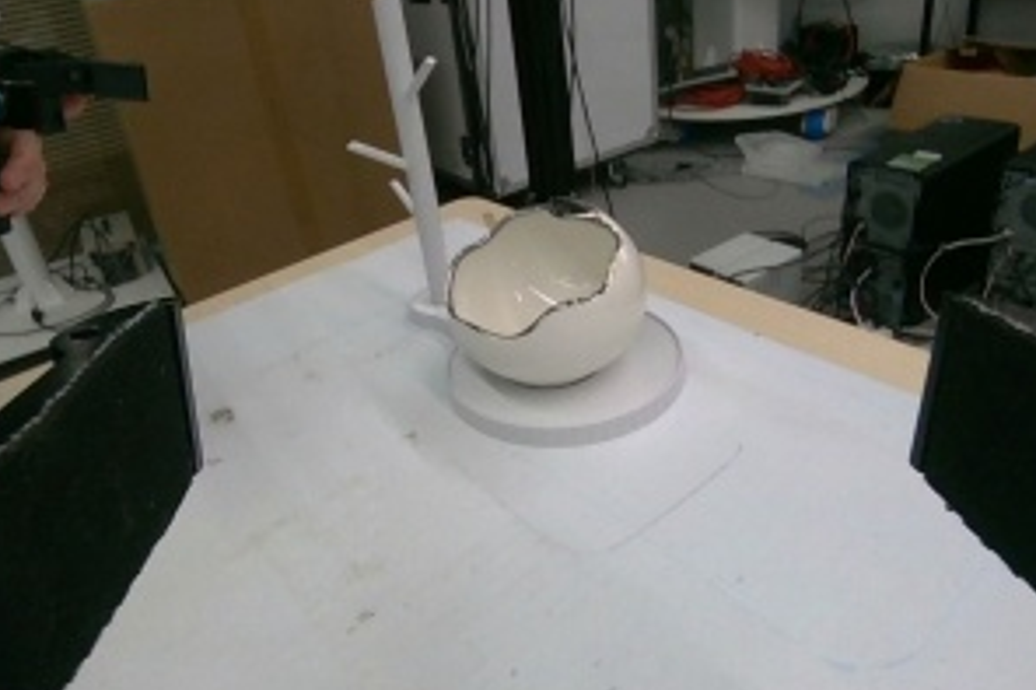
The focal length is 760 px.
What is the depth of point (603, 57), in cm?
248.4
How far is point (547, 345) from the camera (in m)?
0.46
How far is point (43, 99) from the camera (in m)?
0.45
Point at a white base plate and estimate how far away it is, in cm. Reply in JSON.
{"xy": [582, 411], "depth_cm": 48.2}
